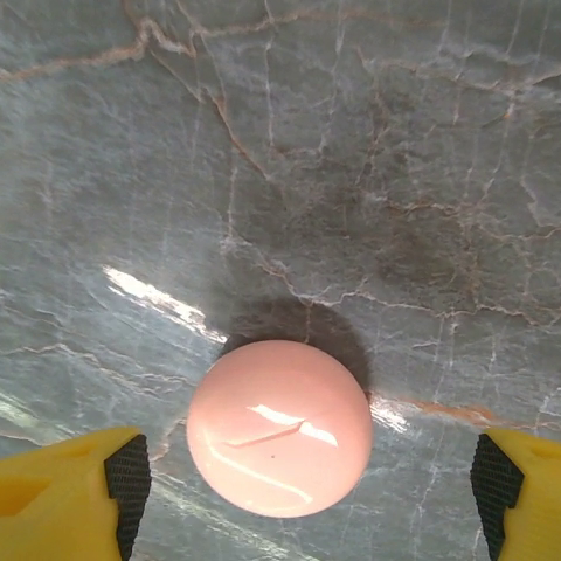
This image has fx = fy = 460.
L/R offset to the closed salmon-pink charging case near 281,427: 0.7 cm to the left
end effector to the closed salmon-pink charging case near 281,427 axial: 1.6 cm
